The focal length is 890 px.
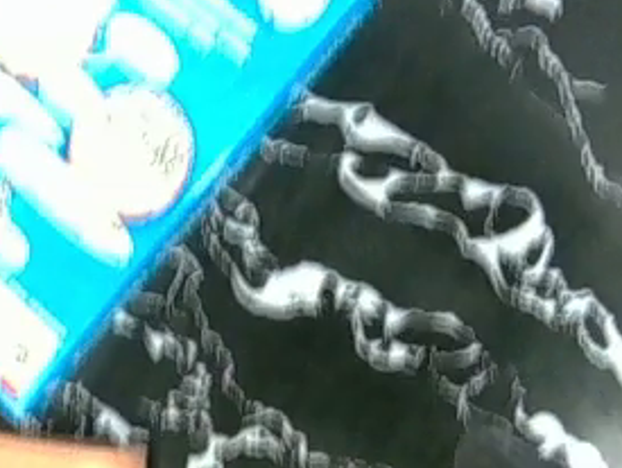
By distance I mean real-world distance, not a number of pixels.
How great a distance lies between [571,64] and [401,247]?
3.20 inches

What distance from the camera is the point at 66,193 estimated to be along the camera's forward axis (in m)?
0.317

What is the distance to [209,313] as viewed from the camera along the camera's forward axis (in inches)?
12.86

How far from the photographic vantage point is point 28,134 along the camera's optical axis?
321 mm

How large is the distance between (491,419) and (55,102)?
0.190 m

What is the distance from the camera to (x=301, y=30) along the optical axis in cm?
30.9

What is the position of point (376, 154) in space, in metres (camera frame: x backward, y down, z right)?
(-0.322, -0.027, 0.022)

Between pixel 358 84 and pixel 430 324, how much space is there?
0.089 meters

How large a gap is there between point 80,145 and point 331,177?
3.58 inches

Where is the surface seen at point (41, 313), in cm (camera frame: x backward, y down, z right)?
(-31.5, 2.9, -9.9)

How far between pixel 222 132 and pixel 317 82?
1.65 inches

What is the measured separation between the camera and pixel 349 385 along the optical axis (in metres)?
0.313

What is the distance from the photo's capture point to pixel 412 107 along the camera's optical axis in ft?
1.053

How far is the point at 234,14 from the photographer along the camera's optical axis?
0.313 meters

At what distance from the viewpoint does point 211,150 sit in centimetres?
31.1

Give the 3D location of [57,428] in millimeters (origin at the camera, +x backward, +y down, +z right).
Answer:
(-332, 76, -99)

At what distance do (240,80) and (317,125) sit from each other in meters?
0.034

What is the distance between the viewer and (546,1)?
317 mm
